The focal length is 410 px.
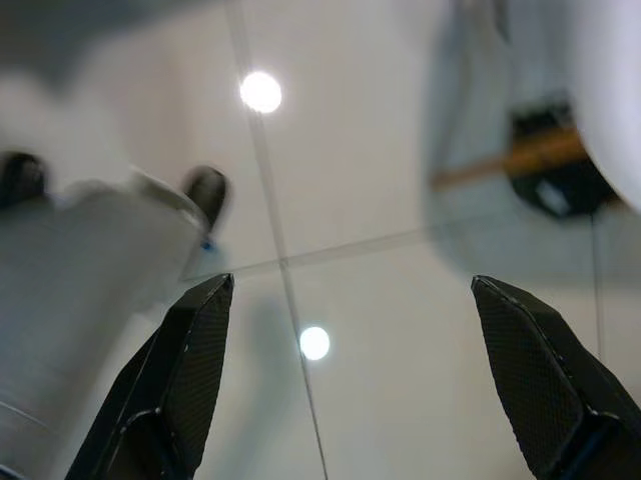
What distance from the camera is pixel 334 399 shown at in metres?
0.726

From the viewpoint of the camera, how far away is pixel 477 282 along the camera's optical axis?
0.397 ft

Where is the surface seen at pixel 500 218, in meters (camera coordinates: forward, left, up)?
(0.775, -0.342, 0.030)

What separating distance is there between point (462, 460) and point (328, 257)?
51.4cm

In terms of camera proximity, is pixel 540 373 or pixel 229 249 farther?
pixel 229 249

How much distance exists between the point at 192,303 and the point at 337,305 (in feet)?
2.036

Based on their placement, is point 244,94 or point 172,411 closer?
point 172,411

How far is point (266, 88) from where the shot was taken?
63.3 cm

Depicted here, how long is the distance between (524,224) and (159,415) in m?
0.847

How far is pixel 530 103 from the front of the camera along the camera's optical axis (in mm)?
772

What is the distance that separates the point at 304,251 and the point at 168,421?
610 millimetres

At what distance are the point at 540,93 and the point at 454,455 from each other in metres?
0.726

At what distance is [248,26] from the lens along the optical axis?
61.1 centimetres

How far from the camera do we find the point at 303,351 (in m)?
0.706

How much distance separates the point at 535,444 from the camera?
0.263ft

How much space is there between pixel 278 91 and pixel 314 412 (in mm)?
552

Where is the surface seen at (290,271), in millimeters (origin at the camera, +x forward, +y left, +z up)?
(684, 50, -62)

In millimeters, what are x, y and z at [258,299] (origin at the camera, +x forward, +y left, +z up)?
(678, 102, -108)

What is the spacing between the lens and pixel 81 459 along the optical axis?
0.063 meters

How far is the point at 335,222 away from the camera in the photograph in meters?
0.680

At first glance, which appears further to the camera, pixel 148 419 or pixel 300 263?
pixel 300 263
